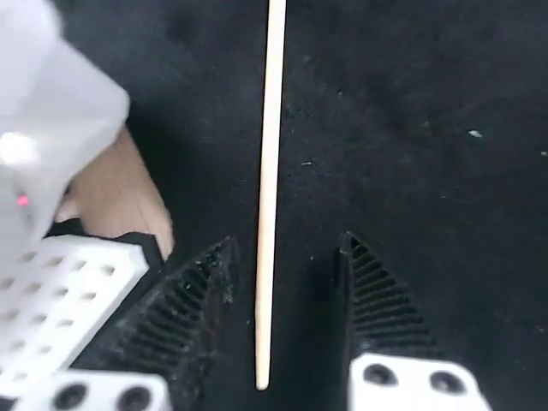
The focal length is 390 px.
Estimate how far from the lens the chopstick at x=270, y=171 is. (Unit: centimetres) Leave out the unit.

14

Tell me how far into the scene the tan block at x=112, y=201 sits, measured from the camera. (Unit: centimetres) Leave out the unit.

14

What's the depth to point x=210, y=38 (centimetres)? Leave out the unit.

14

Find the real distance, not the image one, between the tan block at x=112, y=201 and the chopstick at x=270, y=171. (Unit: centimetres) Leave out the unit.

6

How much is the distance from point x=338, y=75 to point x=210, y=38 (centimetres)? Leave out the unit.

5

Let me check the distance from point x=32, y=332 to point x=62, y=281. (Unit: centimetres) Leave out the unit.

2

